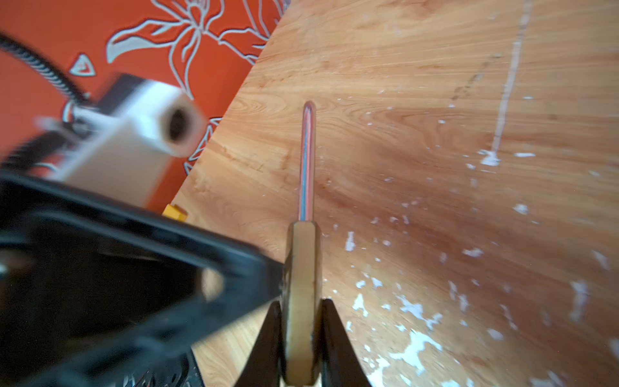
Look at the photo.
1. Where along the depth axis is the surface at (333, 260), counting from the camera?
9.1 in.
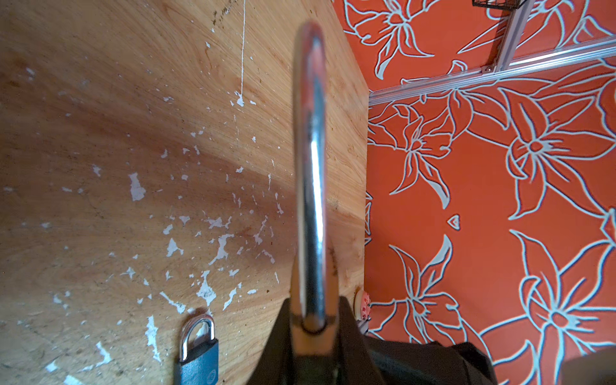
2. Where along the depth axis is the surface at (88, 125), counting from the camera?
5.6 in.
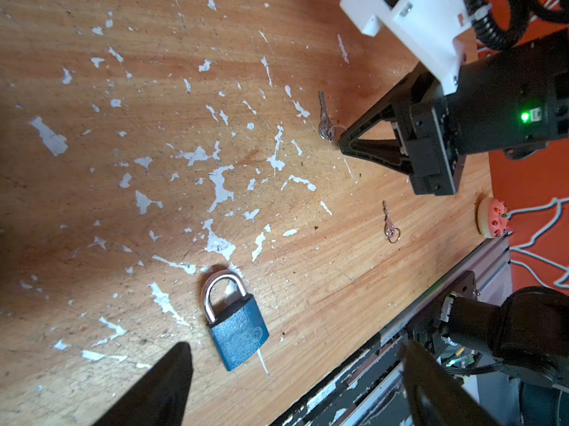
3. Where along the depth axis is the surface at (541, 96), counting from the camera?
5.2 in.
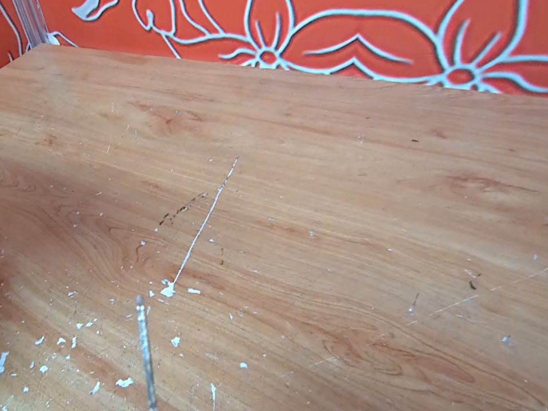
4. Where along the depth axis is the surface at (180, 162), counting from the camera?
16.5 in.
